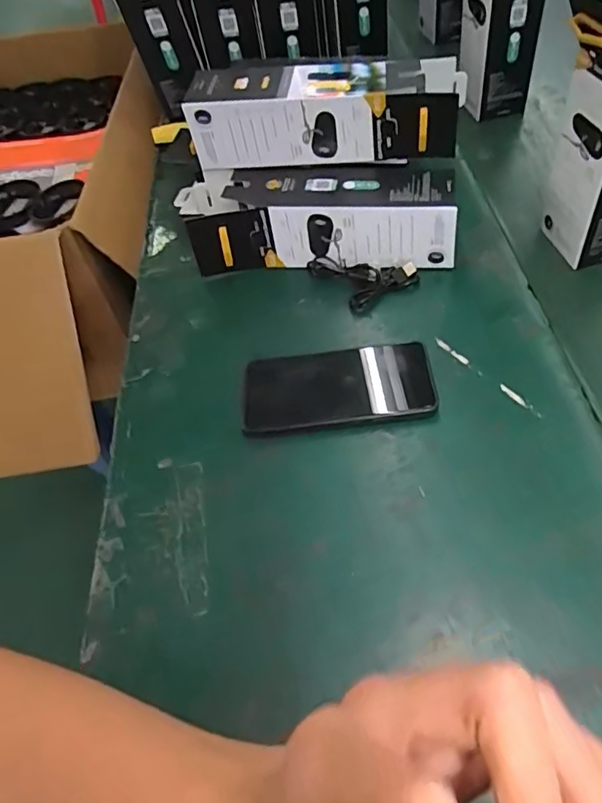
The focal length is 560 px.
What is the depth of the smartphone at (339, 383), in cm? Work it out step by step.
Edges: (242, 400), (432, 377)
Physical size parallel to the image plane ~ 16.6 cm
Size in pixels = sqrt((432 - 242)**2 + (400 - 377)**2) = 191 px
Depth = focal length * physical size / size in pixels = 560 * 16.6 / 191 = 48.7 cm
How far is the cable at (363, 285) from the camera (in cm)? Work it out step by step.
Edges: (307, 269), (419, 275)
Physical size parallel to the image plane ~ 11.5 cm
Size in pixels = sqrt((419 - 307)**2 + (275 - 269)**2) = 112 px
Depth = focal length * physical size / size in pixels = 560 * 11.5 / 112 = 57.5 cm
